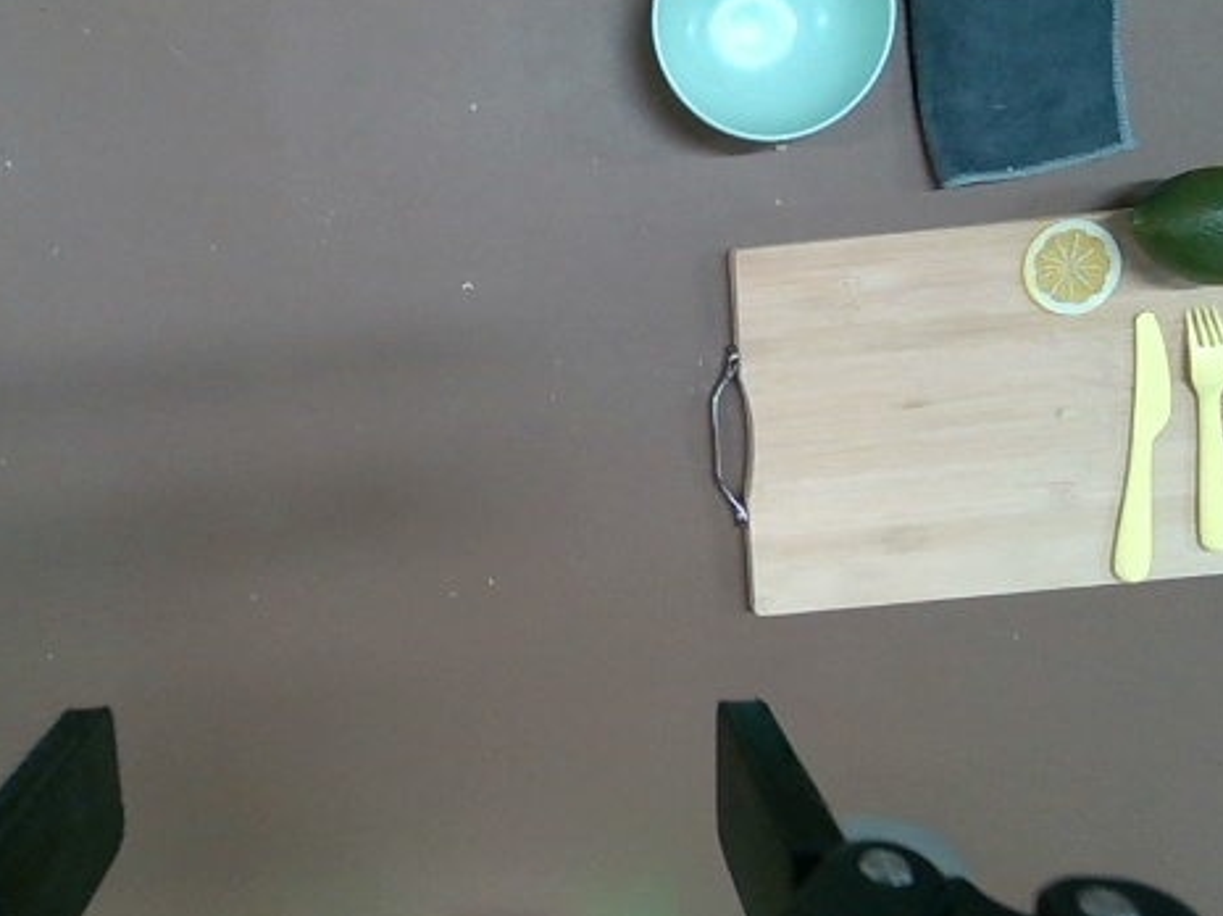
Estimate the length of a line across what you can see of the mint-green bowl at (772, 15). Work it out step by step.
Real span ≈ 13.1 cm
Edge pixels: (653, 15), (895, 15)
Span in pixels = 895 - 653 = 242 px
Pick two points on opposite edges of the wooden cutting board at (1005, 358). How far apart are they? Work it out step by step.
Real span ≈ 23.5 cm
Edge pixels: (997, 226), (1020, 591)
Span in pixels = sqrt((1020 - 997)^2 + (591 - 226)^2) = 366 px
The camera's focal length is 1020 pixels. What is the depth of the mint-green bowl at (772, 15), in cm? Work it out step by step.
Distance from the camera = focal length * real span / span in pixels = 1020 * 13.1 / 242 = 55.2 cm
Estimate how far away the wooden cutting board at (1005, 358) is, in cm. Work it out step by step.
Distance from the camera = focal length * real span / span in pixels = 1020 * 23.5 / 366 = 65.5 cm
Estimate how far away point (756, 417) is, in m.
0.635
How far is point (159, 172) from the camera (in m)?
0.622
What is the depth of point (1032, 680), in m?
0.669
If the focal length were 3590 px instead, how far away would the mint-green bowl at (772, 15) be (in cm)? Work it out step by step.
Distance from the camera = focal length * real span / span in pixels = 3590 * 13.1 / 242 = 194.3 cm
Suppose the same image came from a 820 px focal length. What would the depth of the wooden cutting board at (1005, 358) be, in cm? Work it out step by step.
Distance from the camera = focal length * real span / span in pixels = 820 * 23.5 / 366 = 52.7 cm
